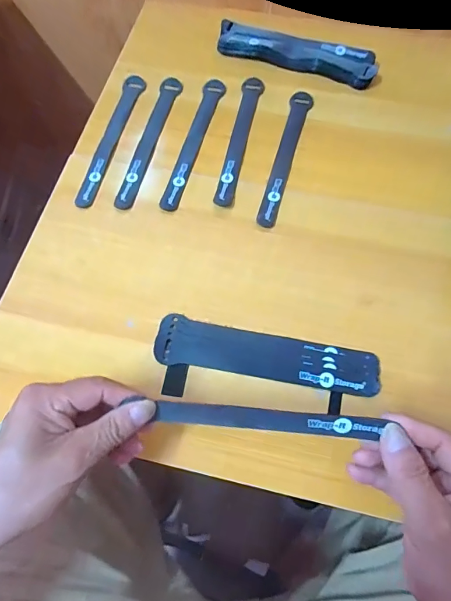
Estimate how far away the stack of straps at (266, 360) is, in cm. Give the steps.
Endpoints: (156, 339), (380, 372)
True span ≈ 20.8 cm
Span in pixels = √((380 - 156)² + (372 - 339)²) = 226 px
Focal length ≈ 400 px
Depth = focal length × true span / span in pixels = 400 × 20.8 / 226 = 36.8 cm
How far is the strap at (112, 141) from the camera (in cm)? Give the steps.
Endpoints: (138, 76), (78, 207)
True span ≈ 17.0 cm
Span in pixels = √((138 - 78)² + (207 - 76)²) = 144 px
Depth = focal length × true span / span in pixels = 400 × 17.0 / 144 = 47.2 cm
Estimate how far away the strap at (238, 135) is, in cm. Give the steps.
Endpoints: (255, 78), (220, 206)
True span ≈ 15.6 cm
Span in pixels = √((255 - 220)² + (206 - 78)²) = 133 px
Depth = focal length × true span / span in pixels = 400 × 15.6 / 133 = 46.9 cm
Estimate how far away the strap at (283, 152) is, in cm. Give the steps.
Endpoints: (305, 92), (262, 226)
True span ≈ 16.1 cm
Span in pixels = √((305 - 262)² + (226 - 92)²) = 141 px
Depth = focal length × true span / span in pixels = 400 × 16.1 / 141 = 45.7 cm
